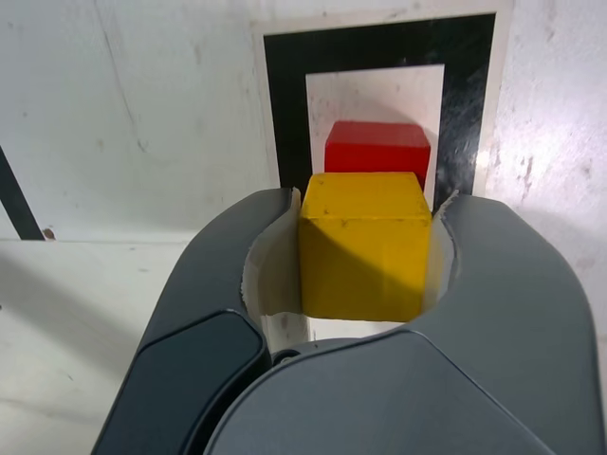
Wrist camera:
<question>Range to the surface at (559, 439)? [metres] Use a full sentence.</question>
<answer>The estimated depth of the surface at (559, 439) from the camera is 0.047 m.</answer>
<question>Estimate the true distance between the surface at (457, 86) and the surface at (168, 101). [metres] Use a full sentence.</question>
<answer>Between the surface at (457, 86) and the surface at (168, 101), the distance is 0.140 m.</answer>
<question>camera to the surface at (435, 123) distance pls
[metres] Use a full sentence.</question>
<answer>The z-distance from the camera to the surface at (435, 123) is 0.172 m.</answer>
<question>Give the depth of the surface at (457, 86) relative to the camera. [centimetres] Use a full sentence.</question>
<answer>Measured from the camera, the surface at (457, 86) is 16.3 cm away.</answer>
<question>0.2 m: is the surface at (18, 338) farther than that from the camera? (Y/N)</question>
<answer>Y</answer>
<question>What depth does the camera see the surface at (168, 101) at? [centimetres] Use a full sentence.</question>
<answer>The surface at (168, 101) lies at roughly 19.0 cm from the camera.</answer>
